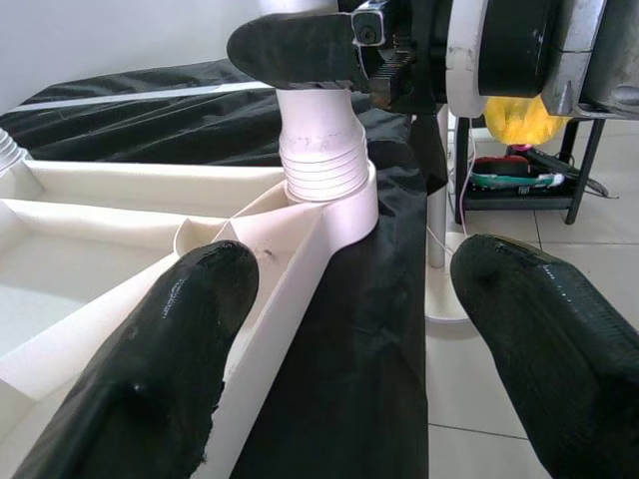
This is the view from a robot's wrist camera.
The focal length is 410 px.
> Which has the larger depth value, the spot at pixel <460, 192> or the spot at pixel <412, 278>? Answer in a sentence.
When the spot at pixel <460, 192> and the spot at pixel <412, 278> are compared by camera distance, the farther is the spot at pixel <460, 192>.
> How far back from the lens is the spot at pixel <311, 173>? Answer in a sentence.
The camera's distance to the spot at pixel <311, 173> comes out to 24.1 centimeters.
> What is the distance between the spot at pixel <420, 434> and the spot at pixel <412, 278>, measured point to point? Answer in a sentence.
The straight-line distance between the spot at pixel <420, 434> and the spot at pixel <412, 278> is 9.2 centimeters.
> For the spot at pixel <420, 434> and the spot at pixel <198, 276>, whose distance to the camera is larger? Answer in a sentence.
Looking at the spot at pixel <420, 434> and the spot at pixel <198, 276>, the one further back is the spot at pixel <420, 434>.
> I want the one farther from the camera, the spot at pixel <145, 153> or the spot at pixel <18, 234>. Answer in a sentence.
Of the spot at pixel <145, 153> and the spot at pixel <18, 234>, the one farther from the camera is the spot at pixel <145, 153>.
